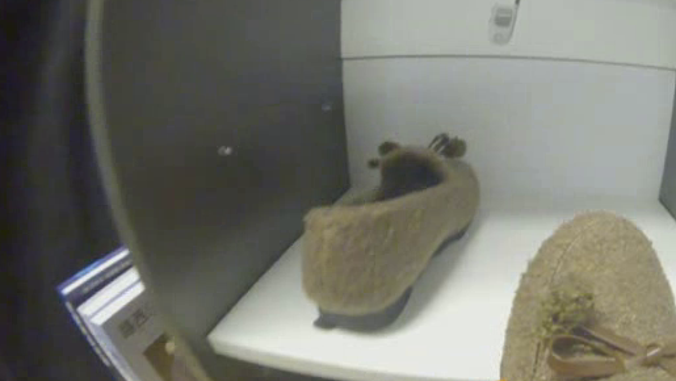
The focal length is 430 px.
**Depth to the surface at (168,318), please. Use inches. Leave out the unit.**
9.0

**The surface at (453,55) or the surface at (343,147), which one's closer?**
surface at (453,55)

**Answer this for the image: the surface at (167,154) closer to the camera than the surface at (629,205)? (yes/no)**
Yes.

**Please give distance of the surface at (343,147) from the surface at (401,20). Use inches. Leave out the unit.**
6.4

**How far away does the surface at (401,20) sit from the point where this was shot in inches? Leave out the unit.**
15.8

